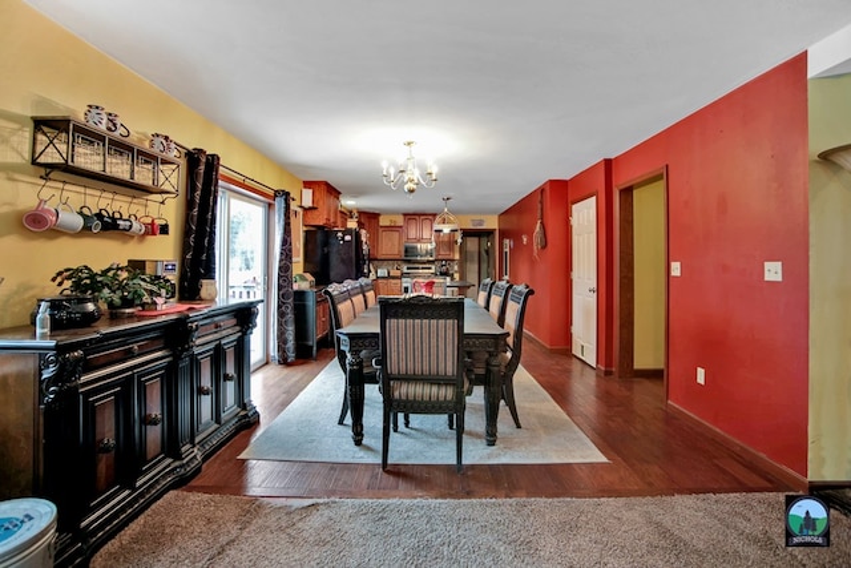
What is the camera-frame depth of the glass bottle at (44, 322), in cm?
155.2
